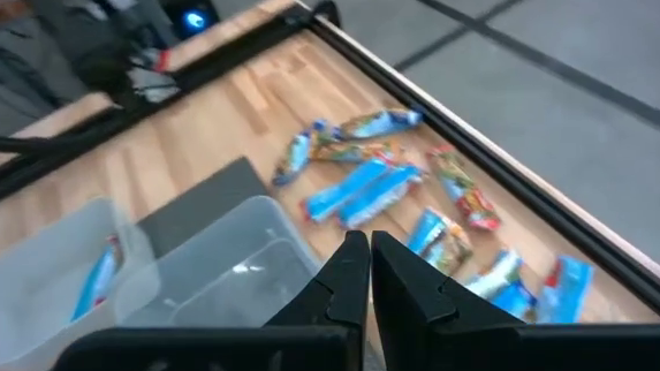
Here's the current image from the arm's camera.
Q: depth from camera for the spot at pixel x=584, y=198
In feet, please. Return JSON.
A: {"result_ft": 4.2}
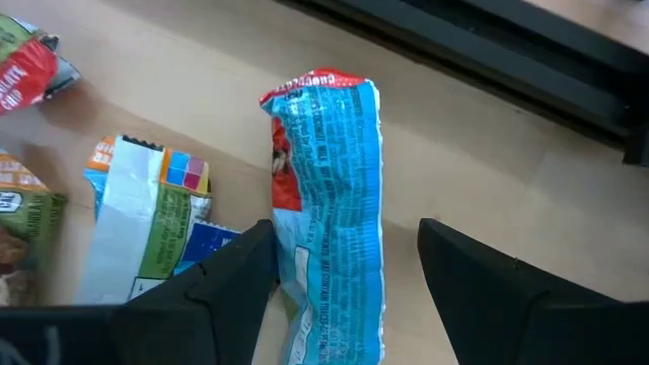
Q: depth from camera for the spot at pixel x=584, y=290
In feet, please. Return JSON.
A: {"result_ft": 0.2}
